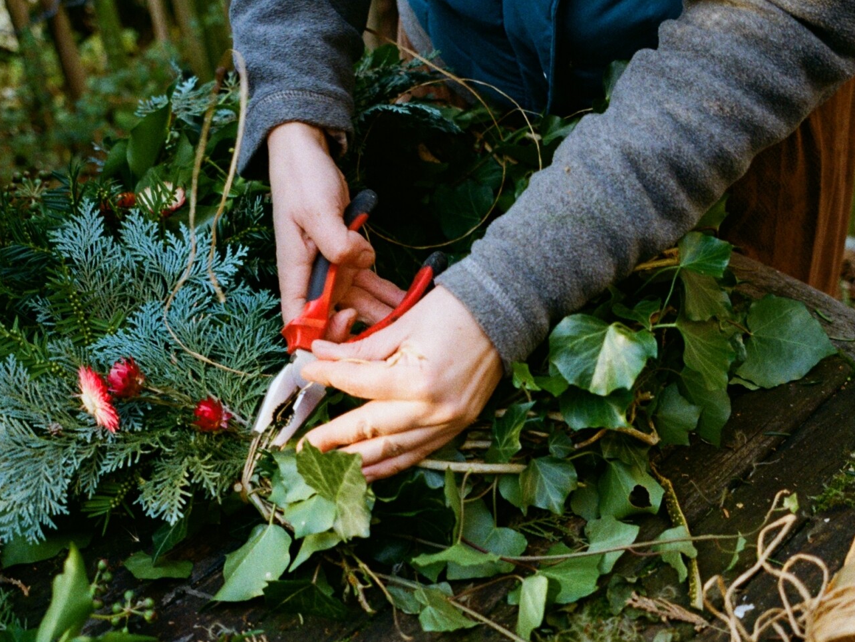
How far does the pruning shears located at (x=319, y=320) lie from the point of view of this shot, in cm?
about 75.9 cm
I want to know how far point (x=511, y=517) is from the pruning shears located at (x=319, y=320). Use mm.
about 173 mm
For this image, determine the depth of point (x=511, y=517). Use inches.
about 30.3 in
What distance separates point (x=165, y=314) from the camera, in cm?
about 77.5 cm
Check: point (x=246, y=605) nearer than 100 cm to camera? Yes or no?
yes
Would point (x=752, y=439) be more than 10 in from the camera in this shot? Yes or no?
yes
